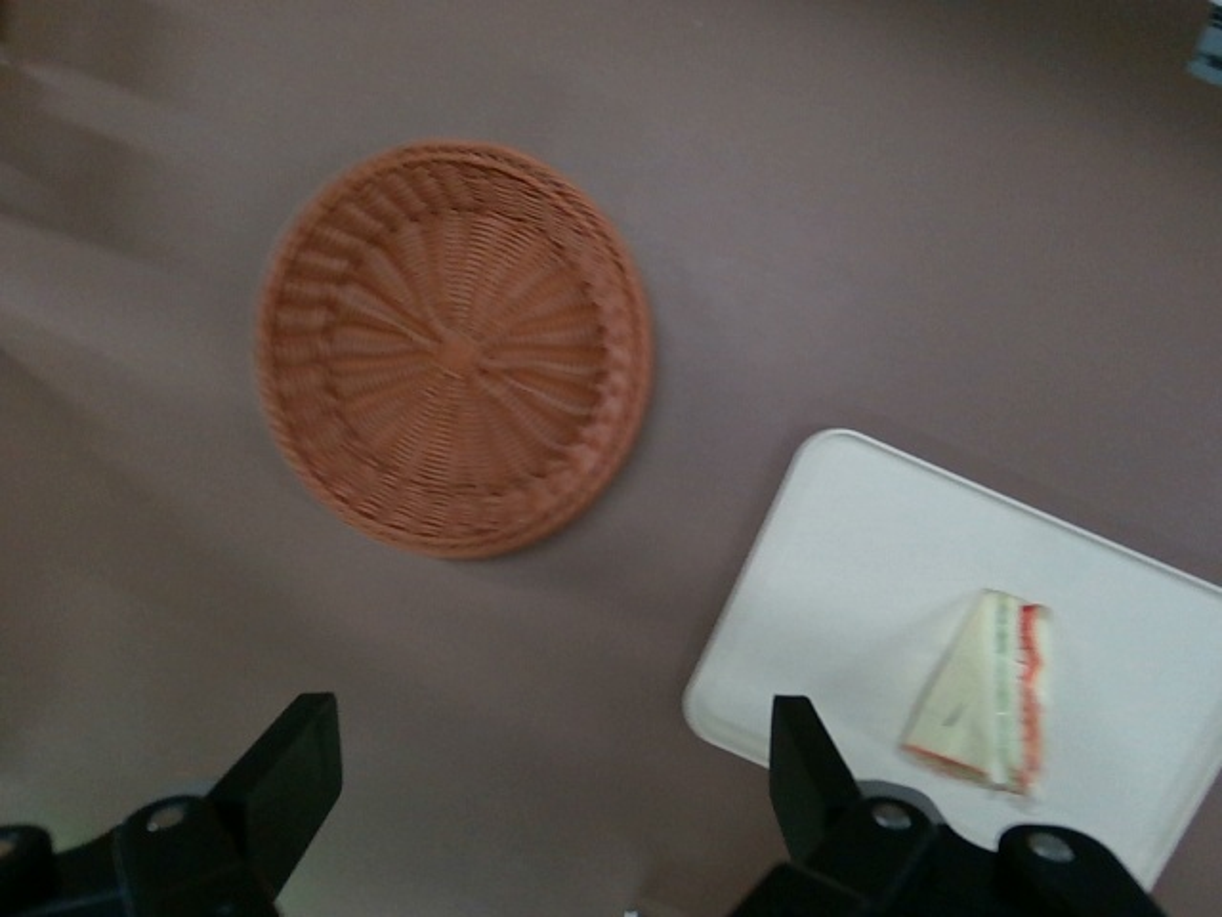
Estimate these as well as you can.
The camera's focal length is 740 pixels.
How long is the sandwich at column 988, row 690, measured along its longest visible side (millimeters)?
Best guess, 139 millimetres.
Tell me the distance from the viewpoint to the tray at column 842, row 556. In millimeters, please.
Approximately 563 millimetres.
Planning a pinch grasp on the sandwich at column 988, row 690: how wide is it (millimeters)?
It's about 85 millimetres across.
